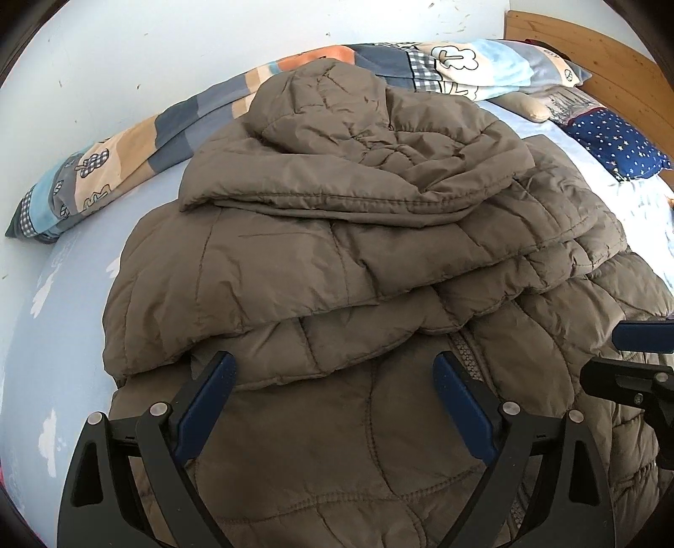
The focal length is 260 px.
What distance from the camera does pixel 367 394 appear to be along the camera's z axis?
11.6 centimetres

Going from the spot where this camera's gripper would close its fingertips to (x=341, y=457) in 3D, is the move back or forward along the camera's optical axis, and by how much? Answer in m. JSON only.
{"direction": "back", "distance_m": 0.033}

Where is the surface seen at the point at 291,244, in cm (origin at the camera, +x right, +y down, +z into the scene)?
(-2.0, -1.8, 12.1)

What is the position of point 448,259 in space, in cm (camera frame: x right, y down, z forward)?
(5.5, -1.1, 11.7)

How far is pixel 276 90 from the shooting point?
0.168 meters

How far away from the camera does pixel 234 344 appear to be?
0.118 meters

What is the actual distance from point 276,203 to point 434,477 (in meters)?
0.158

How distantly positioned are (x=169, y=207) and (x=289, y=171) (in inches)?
5.55

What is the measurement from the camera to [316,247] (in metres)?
0.120

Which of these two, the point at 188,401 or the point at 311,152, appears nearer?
the point at 188,401

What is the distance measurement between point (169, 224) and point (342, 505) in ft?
0.700

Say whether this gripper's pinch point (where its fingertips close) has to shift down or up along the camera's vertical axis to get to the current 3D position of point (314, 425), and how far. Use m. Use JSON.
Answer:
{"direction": "down", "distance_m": 0.031}

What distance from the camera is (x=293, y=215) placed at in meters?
0.134

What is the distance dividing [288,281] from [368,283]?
3.6 centimetres

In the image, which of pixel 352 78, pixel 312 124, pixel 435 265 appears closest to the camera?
pixel 435 265

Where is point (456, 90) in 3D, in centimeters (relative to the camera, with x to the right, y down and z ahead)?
(27.2, -43.0, 41.8)

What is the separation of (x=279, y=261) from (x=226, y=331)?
4.2cm

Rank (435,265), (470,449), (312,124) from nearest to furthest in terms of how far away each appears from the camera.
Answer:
(470,449) < (435,265) < (312,124)

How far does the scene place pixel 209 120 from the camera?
406mm

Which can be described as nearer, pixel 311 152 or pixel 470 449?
pixel 470 449

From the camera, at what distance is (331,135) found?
0.158 meters

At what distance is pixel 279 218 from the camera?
13.5cm

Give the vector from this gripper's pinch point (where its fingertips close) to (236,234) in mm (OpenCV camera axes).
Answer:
(-53, -61, 2)

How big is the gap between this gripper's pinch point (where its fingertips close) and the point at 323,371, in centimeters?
1.6

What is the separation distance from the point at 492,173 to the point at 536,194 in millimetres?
49

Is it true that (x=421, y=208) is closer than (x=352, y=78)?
Yes

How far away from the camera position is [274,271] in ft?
0.378
